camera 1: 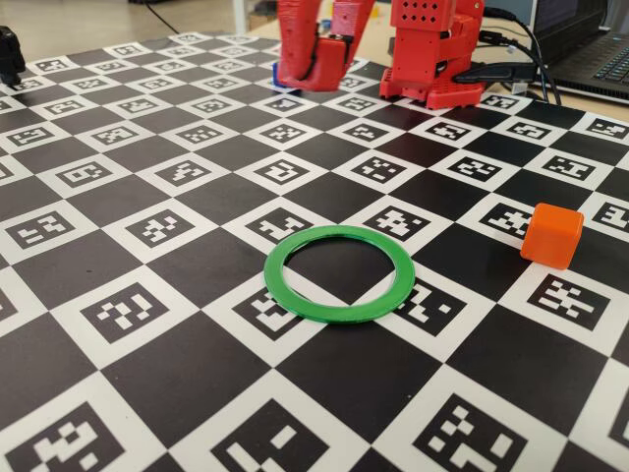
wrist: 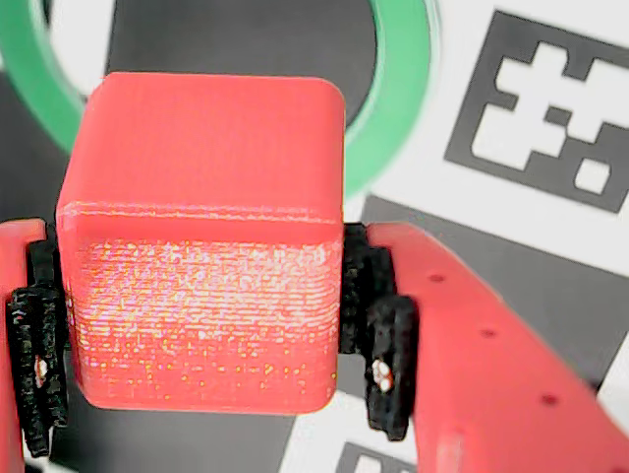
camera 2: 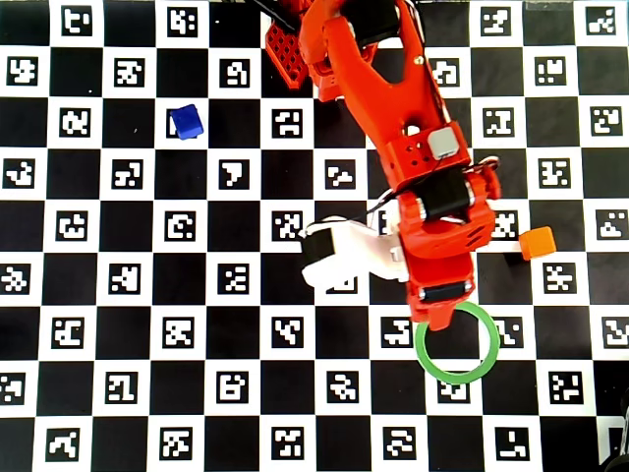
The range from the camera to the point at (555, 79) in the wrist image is 9.5 cm.
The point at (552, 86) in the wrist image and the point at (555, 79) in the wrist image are 0.1 cm apart.
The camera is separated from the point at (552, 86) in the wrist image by 9.6 cm.
